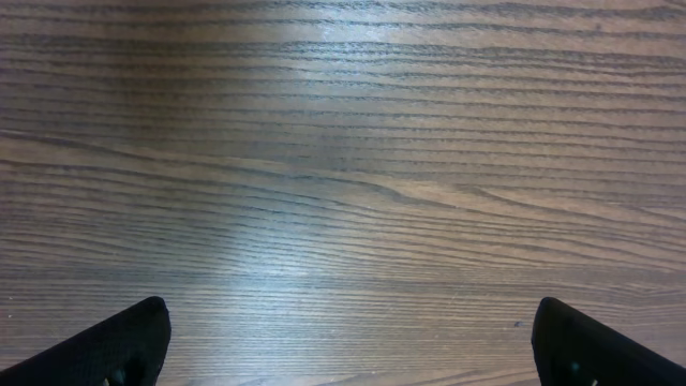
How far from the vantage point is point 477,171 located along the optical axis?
0.212 meters

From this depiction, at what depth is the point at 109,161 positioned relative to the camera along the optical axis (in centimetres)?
16.9

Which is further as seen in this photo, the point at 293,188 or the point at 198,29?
the point at 293,188

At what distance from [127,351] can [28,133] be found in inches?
5.45

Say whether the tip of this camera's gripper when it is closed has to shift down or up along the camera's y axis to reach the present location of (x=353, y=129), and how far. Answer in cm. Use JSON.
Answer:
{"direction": "up", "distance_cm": 6.8}

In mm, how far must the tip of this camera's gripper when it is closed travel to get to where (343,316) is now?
154

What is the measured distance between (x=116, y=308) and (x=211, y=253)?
6.7 cm

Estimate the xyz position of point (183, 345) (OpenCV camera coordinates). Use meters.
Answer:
(-0.104, 0.099, 0.224)

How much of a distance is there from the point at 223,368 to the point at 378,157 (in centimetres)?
18.0

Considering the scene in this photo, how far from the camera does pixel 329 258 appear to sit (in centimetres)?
21.8

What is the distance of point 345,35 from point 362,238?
115mm

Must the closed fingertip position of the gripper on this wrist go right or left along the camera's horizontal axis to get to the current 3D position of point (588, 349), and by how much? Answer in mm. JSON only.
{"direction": "right", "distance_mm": 49}

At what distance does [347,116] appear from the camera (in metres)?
0.183

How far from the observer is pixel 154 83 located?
159mm

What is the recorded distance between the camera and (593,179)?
23.3 cm

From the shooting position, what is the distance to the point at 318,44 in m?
0.166

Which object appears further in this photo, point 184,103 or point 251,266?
point 251,266

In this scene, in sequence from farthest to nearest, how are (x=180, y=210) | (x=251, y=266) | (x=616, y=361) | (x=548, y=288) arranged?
1. (x=548, y=288)
2. (x=251, y=266)
3. (x=180, y=210)
4. (x=616, y=361)

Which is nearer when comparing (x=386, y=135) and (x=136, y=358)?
(x=136, y=358)

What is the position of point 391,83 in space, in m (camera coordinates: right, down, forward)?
(0.024, -0.057, 0.180)

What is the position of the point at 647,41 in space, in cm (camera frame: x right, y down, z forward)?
(17.5, -8.8, 19.9)

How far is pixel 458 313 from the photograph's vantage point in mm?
261

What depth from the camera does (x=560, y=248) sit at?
0.254 meters

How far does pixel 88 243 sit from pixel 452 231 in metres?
0.212

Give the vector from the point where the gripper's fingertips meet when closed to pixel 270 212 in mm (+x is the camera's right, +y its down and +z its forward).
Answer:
(-41, -23, 102)

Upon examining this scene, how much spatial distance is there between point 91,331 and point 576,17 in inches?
9.59

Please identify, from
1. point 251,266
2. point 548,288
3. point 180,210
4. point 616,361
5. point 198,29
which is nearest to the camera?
point 616,361
